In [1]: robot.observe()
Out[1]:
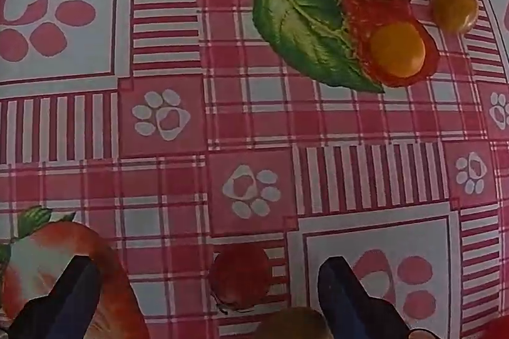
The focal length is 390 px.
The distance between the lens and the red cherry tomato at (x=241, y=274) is 0.119 m.
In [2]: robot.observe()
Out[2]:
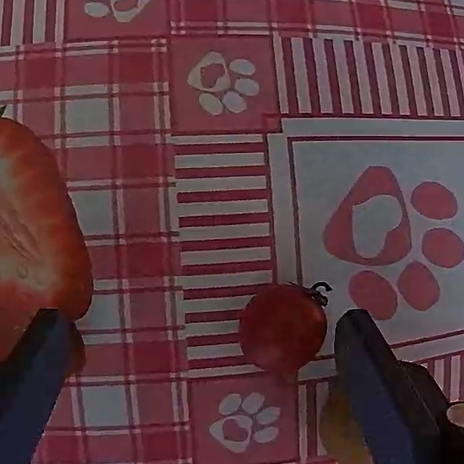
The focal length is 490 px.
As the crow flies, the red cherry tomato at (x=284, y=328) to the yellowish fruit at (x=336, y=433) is 0.033 m.
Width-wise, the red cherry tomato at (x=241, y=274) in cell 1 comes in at 0.021 m.
